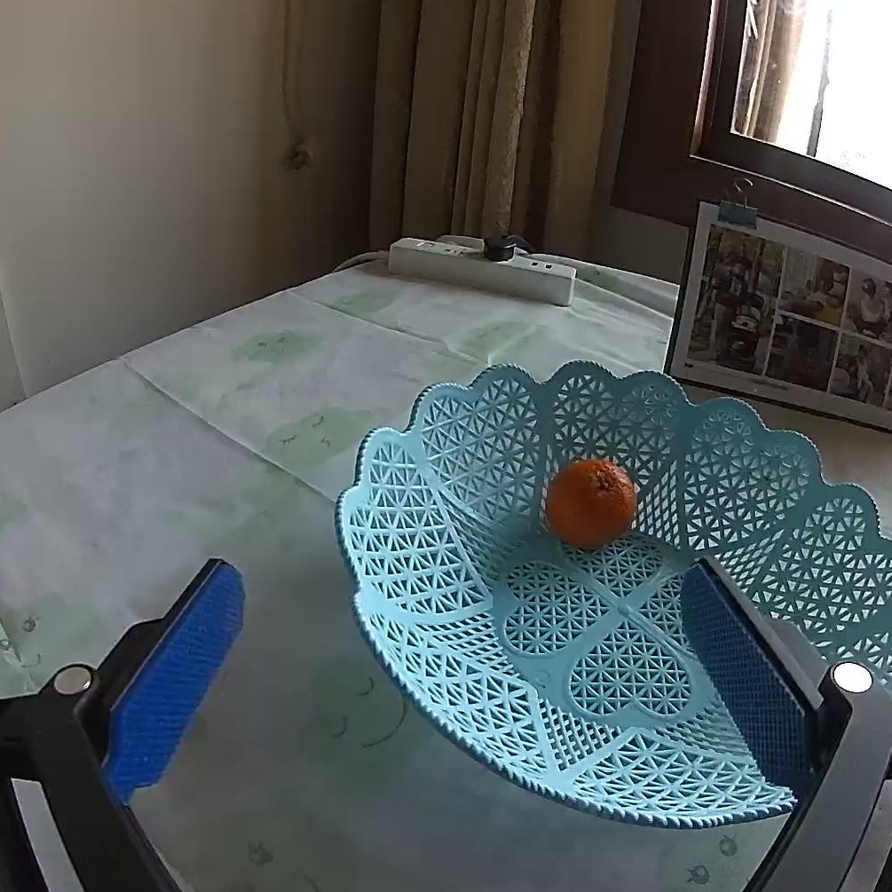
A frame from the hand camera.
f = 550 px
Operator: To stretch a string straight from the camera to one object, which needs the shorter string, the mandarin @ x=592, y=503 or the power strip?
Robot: the mandarin
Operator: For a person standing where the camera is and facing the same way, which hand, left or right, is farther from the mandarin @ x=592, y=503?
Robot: left
